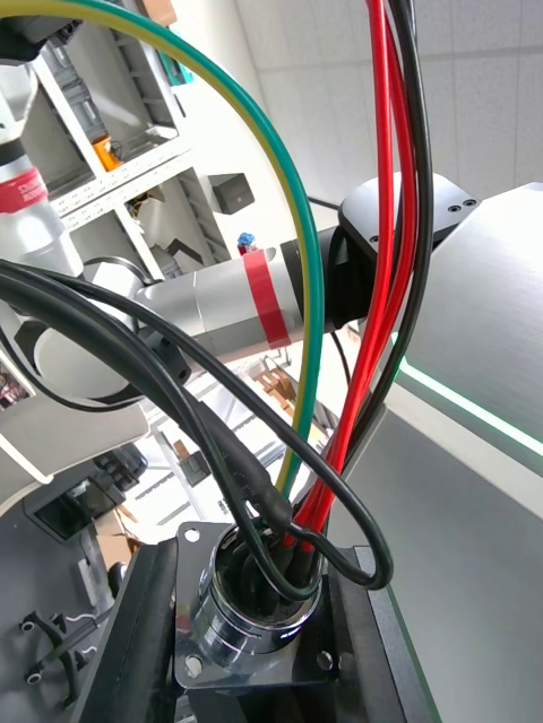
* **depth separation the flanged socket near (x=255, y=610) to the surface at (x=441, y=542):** 0.099 metres
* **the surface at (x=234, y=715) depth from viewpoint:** 0.081 metres
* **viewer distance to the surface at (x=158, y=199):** 2.612 metres
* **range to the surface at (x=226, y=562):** 0.087 metres
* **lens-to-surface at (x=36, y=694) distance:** 1.678 metres
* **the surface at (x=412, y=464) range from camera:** 0.200 metres
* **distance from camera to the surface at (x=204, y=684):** 0.078 metres
